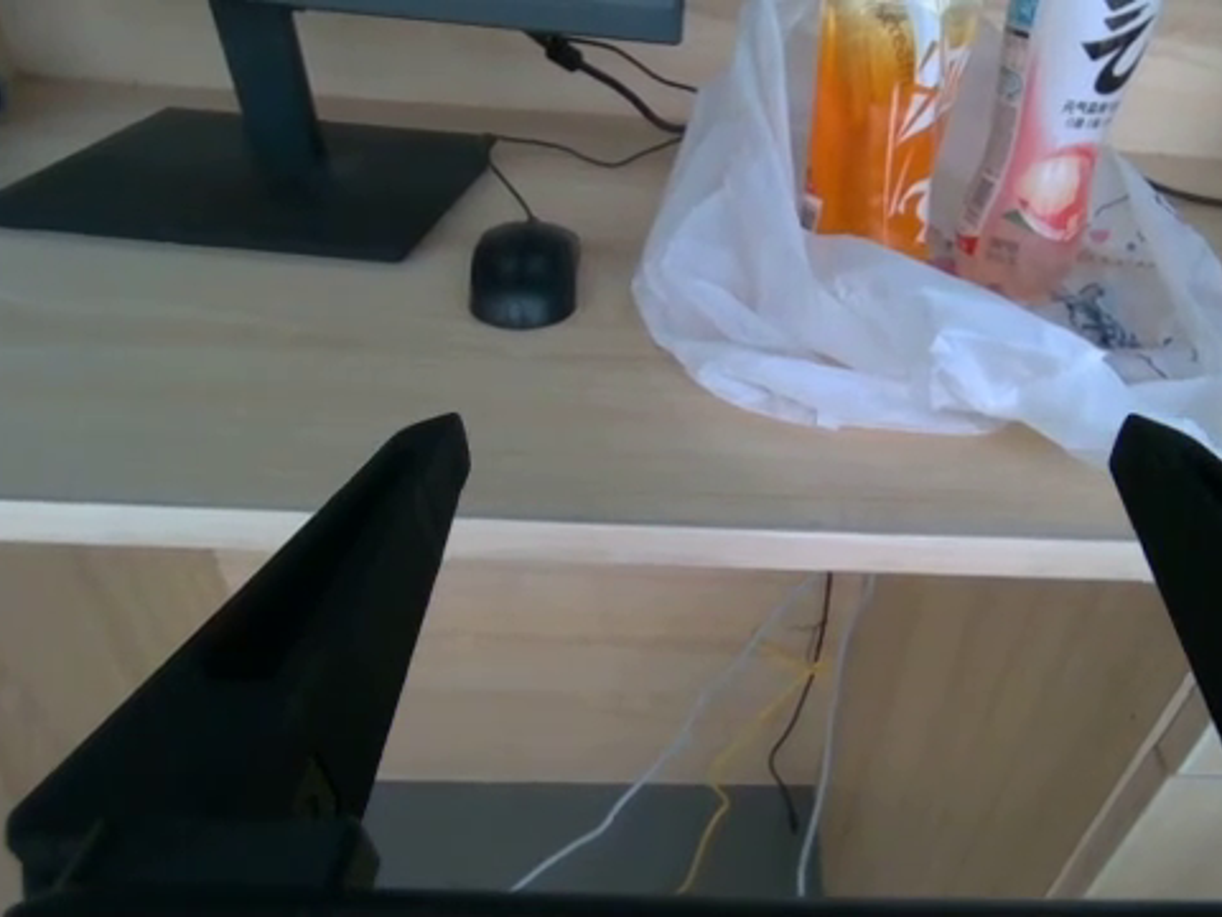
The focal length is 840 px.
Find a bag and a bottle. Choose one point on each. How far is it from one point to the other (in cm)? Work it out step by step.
Bag: pixel (828, 332), depth ≈ 33.2 cm
Bottle: pixel (897, 42), depth ≈ 34.3 cm
Gap in the image plane ≈ 12.6 cm
Depth gap = 34.3 - 33.2 = 1.1 cm
Total distance = √(gap in the image plane² + depth gap²) = √(12.6² + 1.1²) = 12.6 cm
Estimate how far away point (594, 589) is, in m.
0.946
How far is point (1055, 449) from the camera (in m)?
0.343
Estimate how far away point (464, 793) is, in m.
1.130
